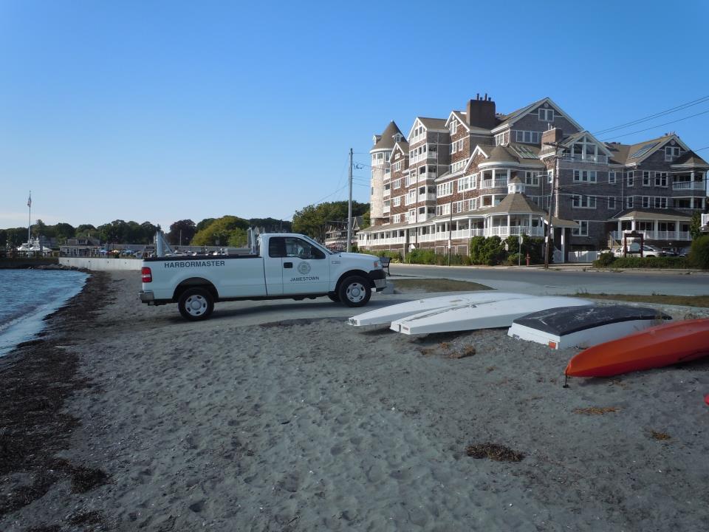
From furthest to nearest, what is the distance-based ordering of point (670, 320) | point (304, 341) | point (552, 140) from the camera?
point (552, 140) > point (304, 341) > point (670, 320)

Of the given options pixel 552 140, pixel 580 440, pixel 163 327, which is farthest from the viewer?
pixel 552 140

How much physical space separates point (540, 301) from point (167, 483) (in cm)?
710

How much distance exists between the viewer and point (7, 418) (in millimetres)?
6082

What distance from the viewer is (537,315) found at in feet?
26.8

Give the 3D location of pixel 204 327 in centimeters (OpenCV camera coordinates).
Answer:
(-324, 133, 1173)

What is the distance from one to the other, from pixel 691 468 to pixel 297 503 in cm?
289

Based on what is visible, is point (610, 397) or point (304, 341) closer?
point (610, 397)

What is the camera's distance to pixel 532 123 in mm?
59188

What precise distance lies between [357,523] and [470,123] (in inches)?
2489

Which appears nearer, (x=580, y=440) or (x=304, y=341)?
(x=580, y=440)

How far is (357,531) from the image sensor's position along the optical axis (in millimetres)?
3496

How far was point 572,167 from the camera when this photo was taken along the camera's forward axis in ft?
182

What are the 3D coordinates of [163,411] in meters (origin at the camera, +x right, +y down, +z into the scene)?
(-2.17, 1.65, 6.18)

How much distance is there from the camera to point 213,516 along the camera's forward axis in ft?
12.4

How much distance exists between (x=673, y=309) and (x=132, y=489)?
33.2ft

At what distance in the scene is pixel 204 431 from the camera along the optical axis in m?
5.46

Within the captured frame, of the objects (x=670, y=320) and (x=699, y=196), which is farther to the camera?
(x=699, y=196)

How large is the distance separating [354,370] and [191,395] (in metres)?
2.13

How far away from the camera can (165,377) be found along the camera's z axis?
767cm

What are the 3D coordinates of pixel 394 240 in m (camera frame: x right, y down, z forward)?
(5.70, -3.61, 77.12)

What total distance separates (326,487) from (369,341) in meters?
5.02

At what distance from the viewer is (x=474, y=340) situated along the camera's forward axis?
26.8ft
